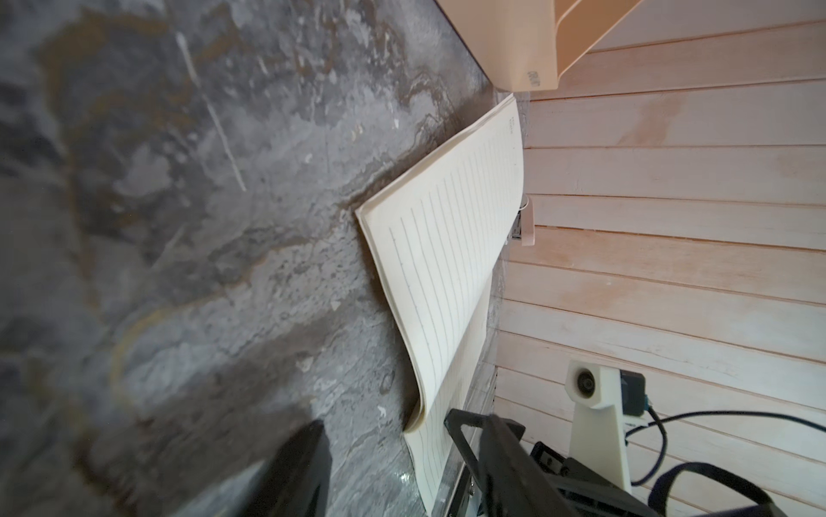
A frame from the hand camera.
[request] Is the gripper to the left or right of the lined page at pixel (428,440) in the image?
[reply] Left.
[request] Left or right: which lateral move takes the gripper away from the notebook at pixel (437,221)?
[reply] Left.
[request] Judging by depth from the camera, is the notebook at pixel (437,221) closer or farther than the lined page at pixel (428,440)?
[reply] Closer.
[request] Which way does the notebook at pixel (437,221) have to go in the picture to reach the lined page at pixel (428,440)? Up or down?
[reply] Down.
